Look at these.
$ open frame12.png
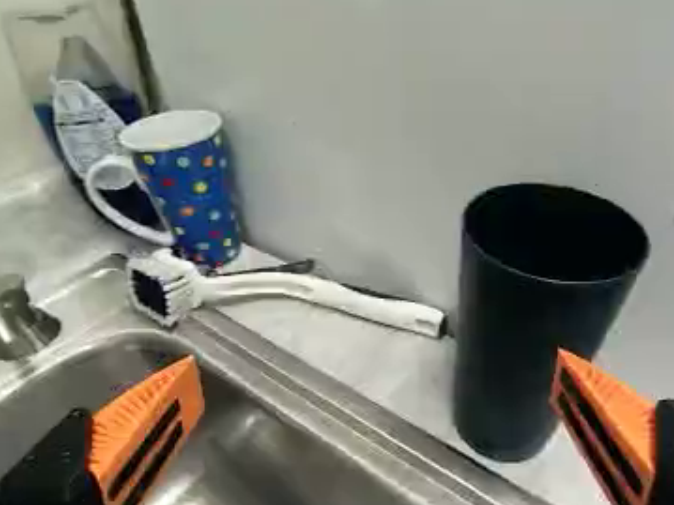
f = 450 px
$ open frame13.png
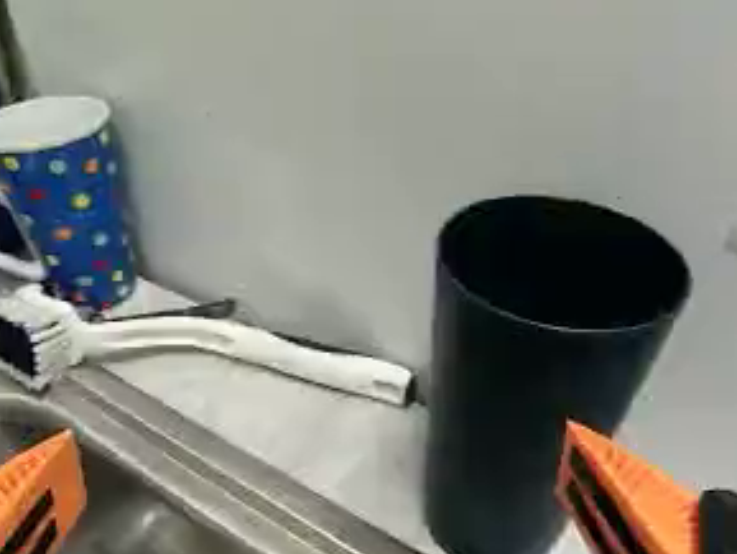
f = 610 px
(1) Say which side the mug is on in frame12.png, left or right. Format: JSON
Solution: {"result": "left"}
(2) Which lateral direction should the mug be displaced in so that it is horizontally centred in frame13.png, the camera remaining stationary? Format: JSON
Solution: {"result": "right"}
